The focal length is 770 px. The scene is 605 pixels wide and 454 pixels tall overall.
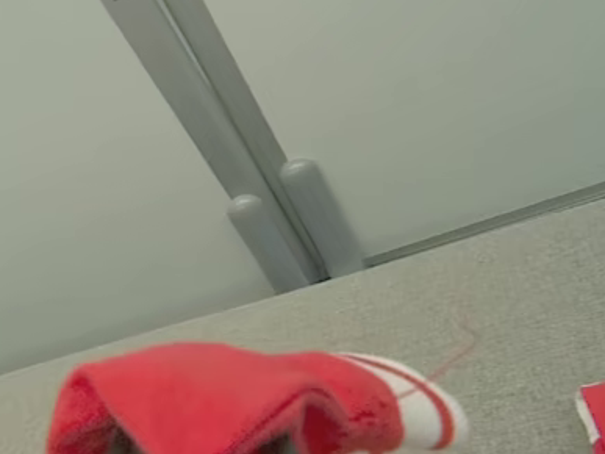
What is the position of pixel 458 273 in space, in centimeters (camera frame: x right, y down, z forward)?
(7.9, 2.5, 41.8)

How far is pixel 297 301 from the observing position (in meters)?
0.45

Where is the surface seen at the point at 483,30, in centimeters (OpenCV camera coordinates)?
(14.2, -15.5, 67.2)

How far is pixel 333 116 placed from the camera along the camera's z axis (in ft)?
2.38

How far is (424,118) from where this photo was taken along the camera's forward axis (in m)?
0.73

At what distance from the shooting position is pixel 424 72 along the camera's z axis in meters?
0.70

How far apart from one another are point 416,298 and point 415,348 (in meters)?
0.04

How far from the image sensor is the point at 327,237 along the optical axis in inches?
31.45

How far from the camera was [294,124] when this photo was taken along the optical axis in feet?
2.40

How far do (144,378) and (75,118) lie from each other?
2.095ft

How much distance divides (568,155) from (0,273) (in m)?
0.58

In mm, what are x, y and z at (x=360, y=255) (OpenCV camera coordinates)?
(58, 32, 830)

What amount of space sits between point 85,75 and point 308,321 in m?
0.35

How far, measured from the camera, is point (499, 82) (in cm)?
70.6

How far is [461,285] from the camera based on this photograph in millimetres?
410

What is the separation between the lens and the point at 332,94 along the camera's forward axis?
71.0 cm
